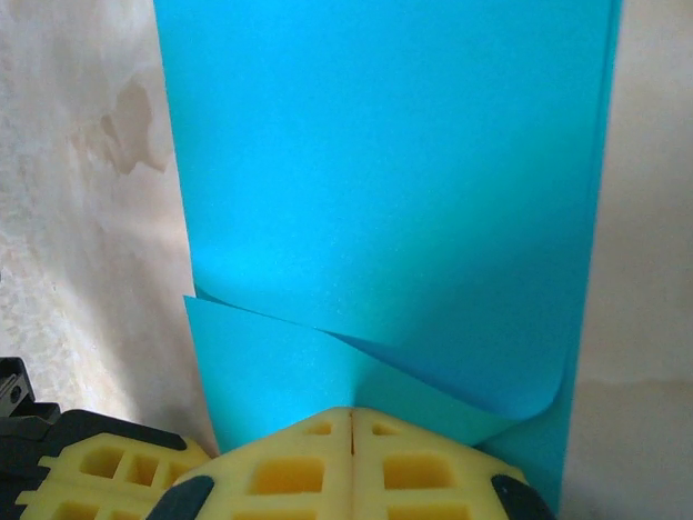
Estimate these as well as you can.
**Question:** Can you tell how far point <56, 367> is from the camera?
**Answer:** I'd say 29.1 centimetres.

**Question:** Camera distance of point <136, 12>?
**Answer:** Point <136, 12> sits about 12.2 centimetres away.

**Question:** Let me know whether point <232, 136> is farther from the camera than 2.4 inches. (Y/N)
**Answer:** Y

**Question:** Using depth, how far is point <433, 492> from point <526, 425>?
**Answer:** It comes to 1.9 centimetres.

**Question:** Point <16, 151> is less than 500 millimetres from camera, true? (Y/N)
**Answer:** Y

